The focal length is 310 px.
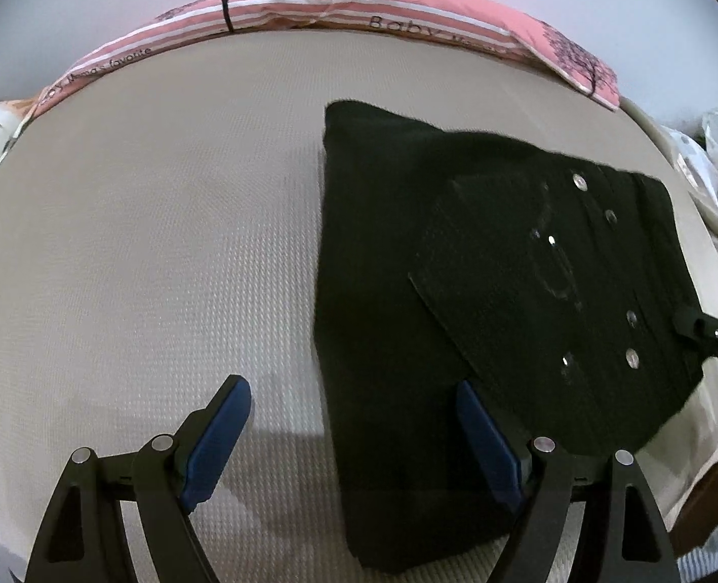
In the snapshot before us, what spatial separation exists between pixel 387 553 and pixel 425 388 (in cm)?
7.7

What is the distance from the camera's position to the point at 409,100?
0.244 meters

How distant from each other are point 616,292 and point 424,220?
0.430 ft

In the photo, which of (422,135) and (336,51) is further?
(336,51)

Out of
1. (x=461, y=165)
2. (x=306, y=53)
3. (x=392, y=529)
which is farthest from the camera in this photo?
(x=306, y=53)

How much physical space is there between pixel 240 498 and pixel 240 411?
0.166 ft

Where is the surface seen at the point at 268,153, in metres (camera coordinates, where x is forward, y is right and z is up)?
(0.200, -0.064, 0.099)

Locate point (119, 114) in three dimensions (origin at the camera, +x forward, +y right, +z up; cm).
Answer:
(21.8, -25.4, 19.0)

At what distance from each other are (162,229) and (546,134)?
0.363 m

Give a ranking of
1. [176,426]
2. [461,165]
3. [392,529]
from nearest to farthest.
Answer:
[392,529] < [176,426] < [461,165]

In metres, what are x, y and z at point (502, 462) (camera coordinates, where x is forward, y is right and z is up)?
(0.071, 0.040, -0.048)

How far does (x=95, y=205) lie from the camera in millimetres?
174

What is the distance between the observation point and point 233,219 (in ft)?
0.575

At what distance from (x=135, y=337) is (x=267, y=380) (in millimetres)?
83

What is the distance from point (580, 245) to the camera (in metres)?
0.150

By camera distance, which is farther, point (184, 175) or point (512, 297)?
point (184, 175)

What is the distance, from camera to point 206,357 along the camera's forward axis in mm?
143

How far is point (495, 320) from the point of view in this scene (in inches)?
5.28

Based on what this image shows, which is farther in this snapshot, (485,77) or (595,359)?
(485,77)

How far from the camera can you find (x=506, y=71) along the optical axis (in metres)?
0.317

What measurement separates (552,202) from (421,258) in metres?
0.096

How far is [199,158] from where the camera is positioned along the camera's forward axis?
0.195 meters

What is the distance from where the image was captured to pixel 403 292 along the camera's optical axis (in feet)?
0.456
